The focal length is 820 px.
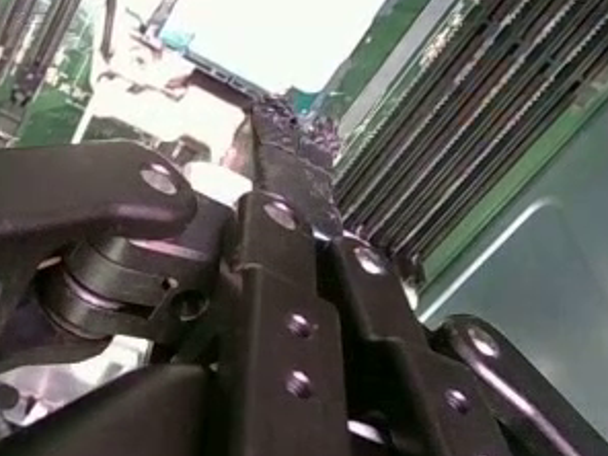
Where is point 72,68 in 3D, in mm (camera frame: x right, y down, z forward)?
(-63, -44, 217)

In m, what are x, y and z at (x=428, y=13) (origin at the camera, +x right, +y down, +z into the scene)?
(0.031, -0.054, 0.210)

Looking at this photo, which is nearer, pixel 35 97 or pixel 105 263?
pixel 105 263

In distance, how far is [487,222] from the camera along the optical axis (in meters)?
0.249

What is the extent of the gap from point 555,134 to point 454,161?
0.028 meters

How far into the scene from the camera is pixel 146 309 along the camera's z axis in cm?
11.1

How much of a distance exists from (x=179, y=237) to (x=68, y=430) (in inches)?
1.78

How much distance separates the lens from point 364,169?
23.6 cm

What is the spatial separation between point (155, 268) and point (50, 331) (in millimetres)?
16

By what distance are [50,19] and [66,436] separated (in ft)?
0.527

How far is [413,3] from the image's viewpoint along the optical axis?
0.209 meters

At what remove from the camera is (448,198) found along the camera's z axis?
0.243 metres

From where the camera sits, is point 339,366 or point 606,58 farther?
point 606,58

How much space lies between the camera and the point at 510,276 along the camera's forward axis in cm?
23.6

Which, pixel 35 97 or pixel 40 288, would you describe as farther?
pixel 35 97

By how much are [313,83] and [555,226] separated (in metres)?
0.076

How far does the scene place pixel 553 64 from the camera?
219mm

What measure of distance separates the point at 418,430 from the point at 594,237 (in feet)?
0.450

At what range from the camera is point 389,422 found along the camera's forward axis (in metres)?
0.097

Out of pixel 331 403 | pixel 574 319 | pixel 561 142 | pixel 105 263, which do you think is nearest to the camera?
pixel 331 403

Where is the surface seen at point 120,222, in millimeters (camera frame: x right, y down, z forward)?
(-23, -1, 102)

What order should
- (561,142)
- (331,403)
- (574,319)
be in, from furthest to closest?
(561,142) > (574,319) > (331,403)

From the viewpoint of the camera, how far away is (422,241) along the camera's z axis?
251 millimetres
